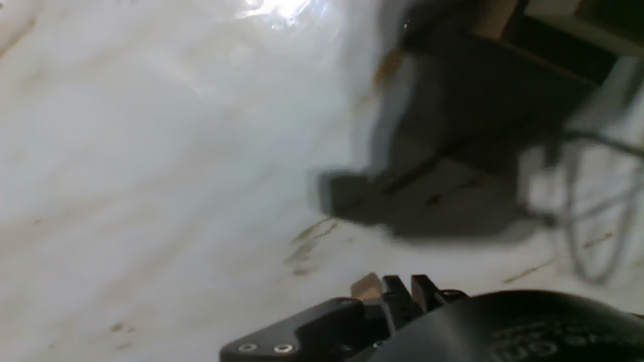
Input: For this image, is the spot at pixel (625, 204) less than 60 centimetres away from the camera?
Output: yes
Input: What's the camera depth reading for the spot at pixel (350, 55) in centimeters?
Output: 27.5 centimetres
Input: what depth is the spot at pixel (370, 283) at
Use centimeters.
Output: 32.1 centimetres
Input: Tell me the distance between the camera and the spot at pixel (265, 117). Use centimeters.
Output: 28.8 centimetres
